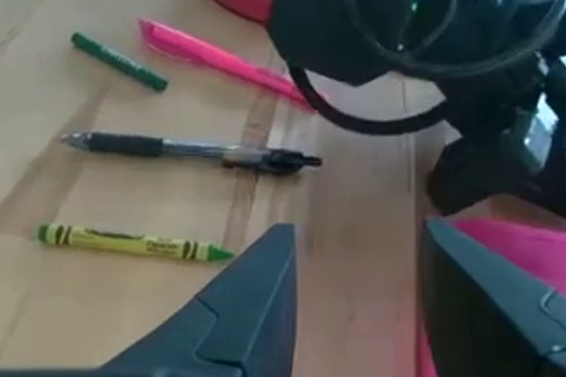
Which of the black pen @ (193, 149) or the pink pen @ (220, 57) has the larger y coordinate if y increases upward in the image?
the pink pen
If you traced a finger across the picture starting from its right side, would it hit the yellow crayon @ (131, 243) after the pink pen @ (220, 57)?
yes
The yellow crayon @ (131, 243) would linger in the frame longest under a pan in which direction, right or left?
left
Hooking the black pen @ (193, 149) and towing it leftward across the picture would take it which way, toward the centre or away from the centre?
away from the centre
